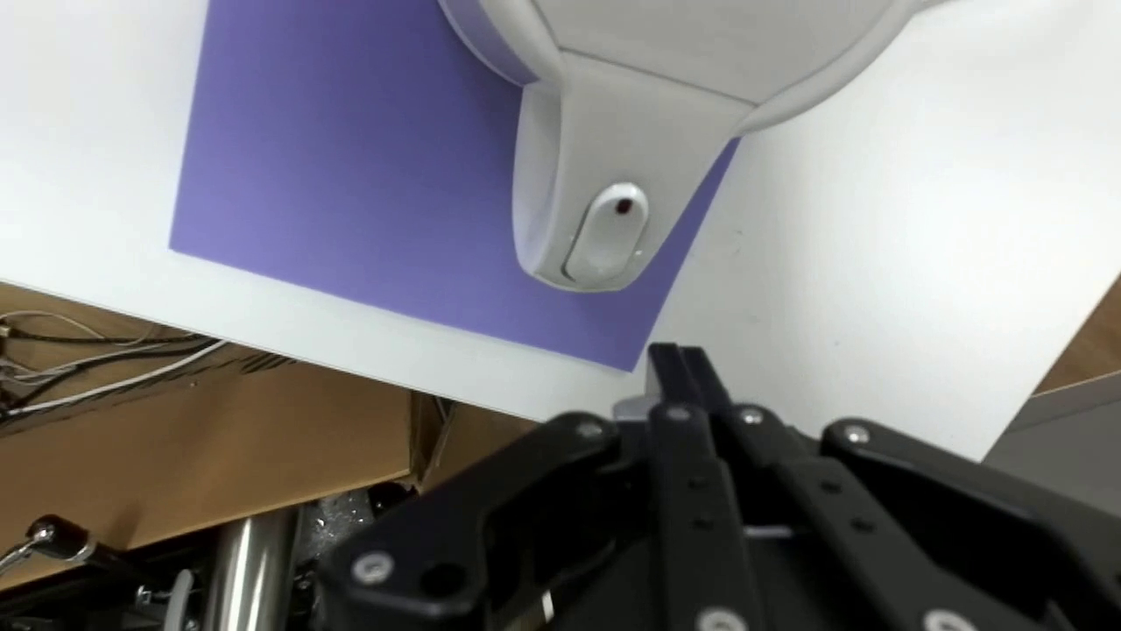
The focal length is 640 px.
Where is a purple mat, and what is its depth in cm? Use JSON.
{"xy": [350, 176], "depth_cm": 31.9}
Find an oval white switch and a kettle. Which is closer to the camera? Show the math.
Oval white switch: pixel (606, 231), depth ≈ 17.1 cm
Kettle: pixel (719, 38), depth ≈ 14.5 cm
Comparison: 14.5 < 17.1
Closer: kettle
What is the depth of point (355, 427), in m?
0.753
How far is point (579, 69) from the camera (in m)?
0.146
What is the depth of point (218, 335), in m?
0.339
